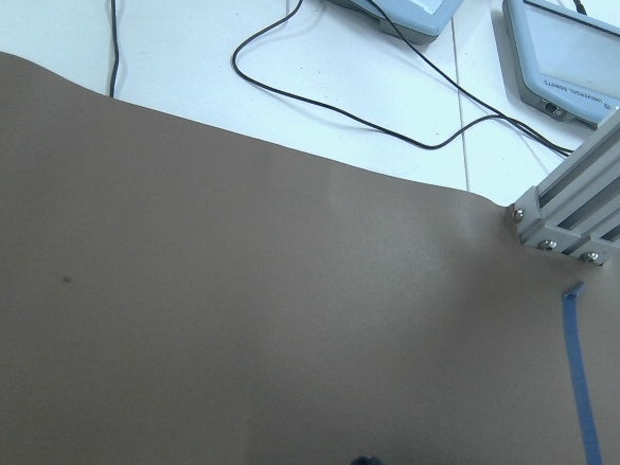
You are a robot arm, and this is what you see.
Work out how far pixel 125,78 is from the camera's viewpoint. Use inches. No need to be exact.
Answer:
18in from the camera.
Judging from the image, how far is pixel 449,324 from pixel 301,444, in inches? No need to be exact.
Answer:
Close to 4in.
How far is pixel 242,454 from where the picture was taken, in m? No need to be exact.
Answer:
That's 0.21m.
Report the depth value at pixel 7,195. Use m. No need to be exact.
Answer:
About 0.24m from the camera.
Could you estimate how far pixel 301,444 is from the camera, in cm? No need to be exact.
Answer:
It's 22cm away.
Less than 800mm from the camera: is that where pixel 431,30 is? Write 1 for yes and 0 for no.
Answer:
1
